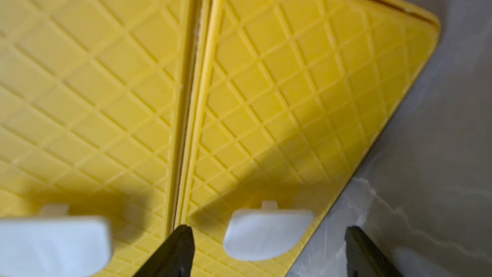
The TCP reaches the yellow plastic drawer seen at <315, 51> after a tool-frame translation of 1.5 cm to the right, 7.1 cm up and 0.5 cm forward.
